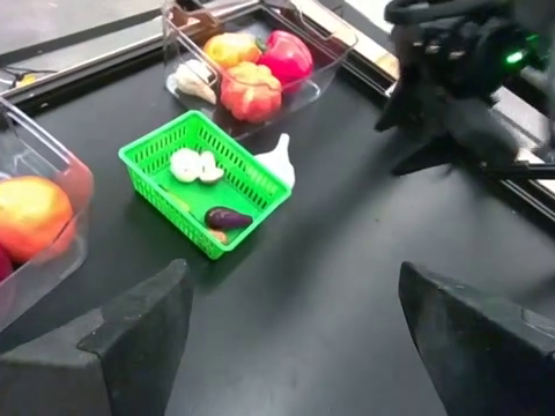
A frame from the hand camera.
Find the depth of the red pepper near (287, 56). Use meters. 0.537 meters
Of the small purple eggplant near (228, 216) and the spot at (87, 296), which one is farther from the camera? the small purple eggplant near (228, 216)
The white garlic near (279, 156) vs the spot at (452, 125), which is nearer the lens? the spot at (452, 125)
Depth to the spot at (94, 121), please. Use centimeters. 45.2 centimeters
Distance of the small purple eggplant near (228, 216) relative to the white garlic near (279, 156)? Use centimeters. 10.5 centimeters
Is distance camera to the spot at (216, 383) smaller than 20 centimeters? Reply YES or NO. NO
